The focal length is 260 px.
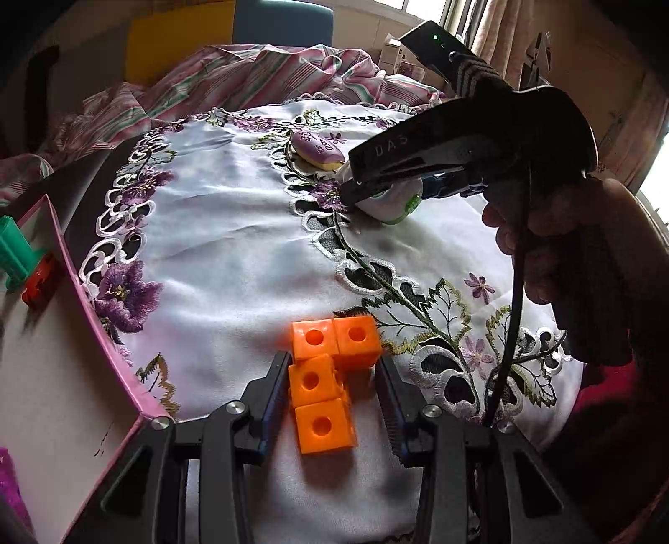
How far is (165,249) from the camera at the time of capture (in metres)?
0.15

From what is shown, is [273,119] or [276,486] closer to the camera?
[276,486]

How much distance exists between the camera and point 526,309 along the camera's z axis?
0.17 meters

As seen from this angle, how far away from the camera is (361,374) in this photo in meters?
0.12

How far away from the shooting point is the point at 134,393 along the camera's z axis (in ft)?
0.22

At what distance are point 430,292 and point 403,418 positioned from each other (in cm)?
11.0

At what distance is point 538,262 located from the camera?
98 millimetres

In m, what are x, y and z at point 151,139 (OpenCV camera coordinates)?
(-0.263, -0.223, 0.253)

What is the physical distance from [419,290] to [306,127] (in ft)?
0.98

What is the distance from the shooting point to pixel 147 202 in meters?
0.17

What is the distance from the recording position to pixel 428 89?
1.563 ft

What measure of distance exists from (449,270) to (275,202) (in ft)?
0.49

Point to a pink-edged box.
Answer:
(84, 309)

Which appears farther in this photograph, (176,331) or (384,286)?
(384,286)

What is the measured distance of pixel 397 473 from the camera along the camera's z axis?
9.6 cm

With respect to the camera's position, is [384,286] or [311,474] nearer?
[311,474]

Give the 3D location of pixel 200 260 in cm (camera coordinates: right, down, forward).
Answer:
(-8.4, -2.1, 14.9)

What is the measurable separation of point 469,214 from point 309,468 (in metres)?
0.28
